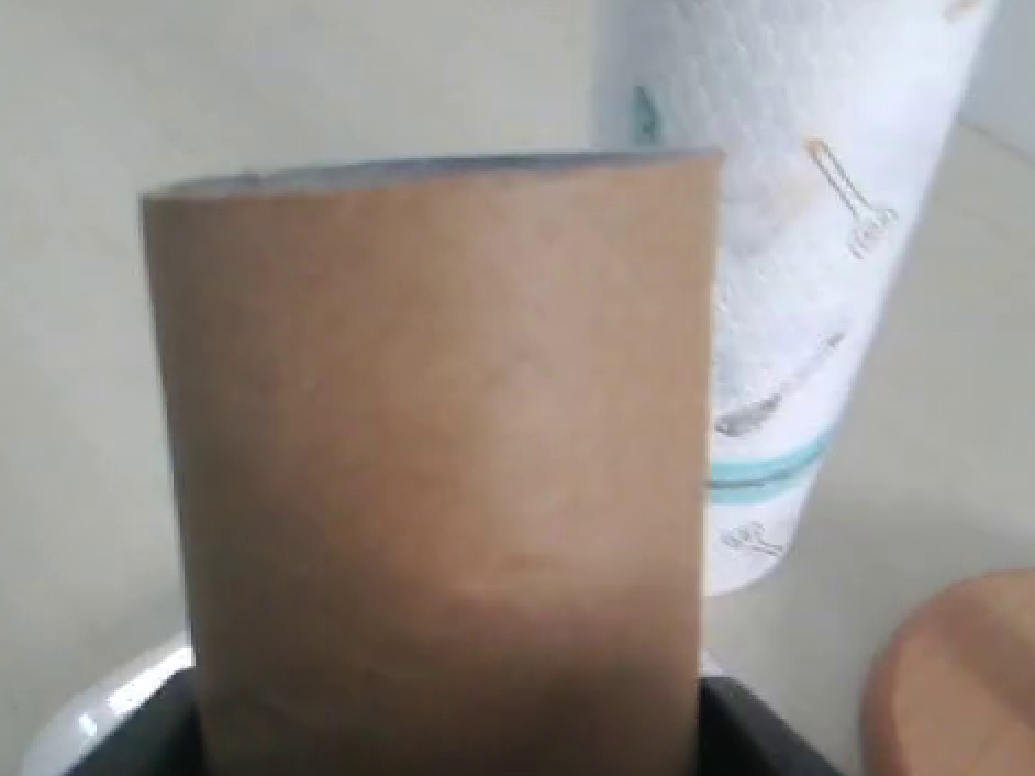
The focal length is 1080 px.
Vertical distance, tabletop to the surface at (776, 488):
6.3 cm.
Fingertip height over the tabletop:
20.6 cm.
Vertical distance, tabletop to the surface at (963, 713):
2.1 cm.
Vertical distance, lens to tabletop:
32.0 cm.
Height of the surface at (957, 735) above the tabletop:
2.1 cm.
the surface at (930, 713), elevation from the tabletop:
2.1 cm.
